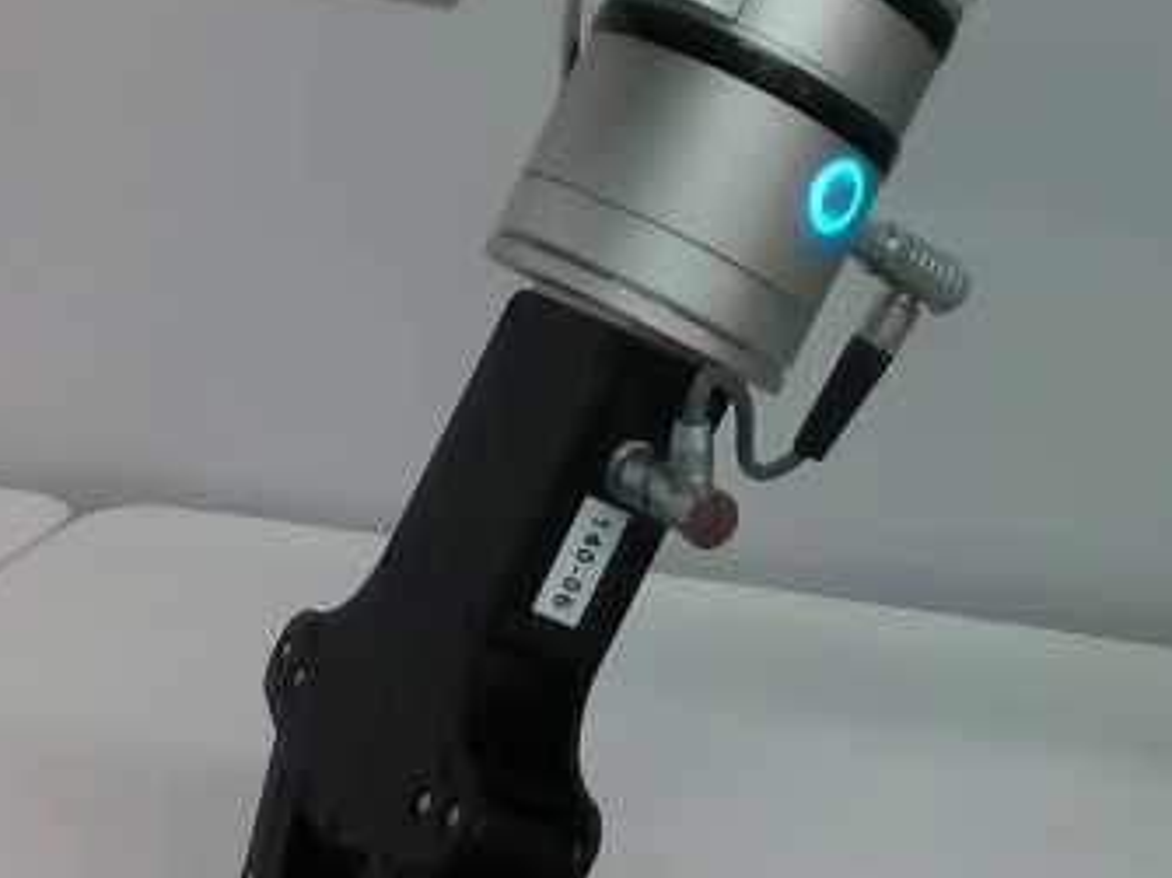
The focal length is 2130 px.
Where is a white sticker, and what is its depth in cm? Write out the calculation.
Location: (572, 550)
Endpoints: (552, 621), (608, 504)
Span in pixels = √((608 - 552)² + (621 - 504)²) = 130 px
Physical span ≈ 2.3 cm
Depth = focal length × physical span / span in pixels = 2130 × 2.3 / 130 = 37.7 cm
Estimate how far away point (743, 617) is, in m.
0.784
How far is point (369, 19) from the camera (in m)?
0.794
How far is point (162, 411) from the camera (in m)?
0.848
